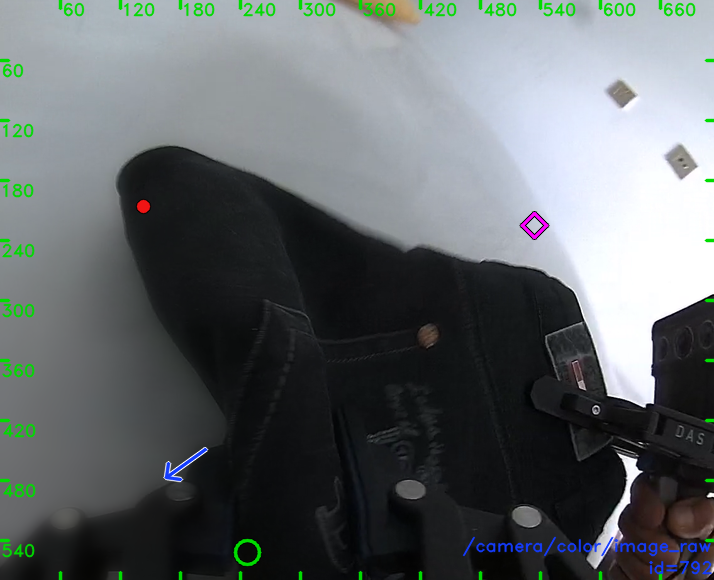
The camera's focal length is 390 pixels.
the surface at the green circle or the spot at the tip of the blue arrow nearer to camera the surface at the green circle
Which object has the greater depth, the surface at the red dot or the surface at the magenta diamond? the surface at the magenta diamond
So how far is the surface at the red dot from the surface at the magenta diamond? approximately 55.5 cm
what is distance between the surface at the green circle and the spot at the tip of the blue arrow approximately 7.6 cm
